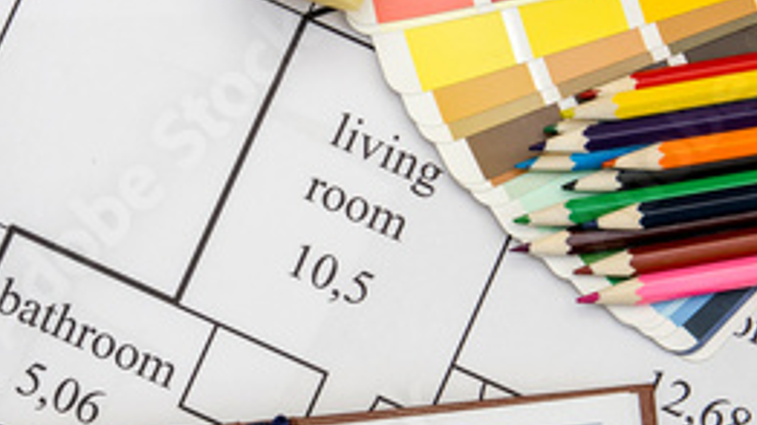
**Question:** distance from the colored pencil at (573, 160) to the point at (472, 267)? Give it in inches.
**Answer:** 1.6

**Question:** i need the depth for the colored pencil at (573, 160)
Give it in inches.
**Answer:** 20.2

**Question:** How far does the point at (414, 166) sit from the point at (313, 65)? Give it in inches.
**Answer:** 1.5

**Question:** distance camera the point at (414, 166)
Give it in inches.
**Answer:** 20.7

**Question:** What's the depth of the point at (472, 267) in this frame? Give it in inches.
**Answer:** 20.7

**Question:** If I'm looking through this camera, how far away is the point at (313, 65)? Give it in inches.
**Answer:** 20.8

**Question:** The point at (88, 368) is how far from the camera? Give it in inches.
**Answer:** 20.5

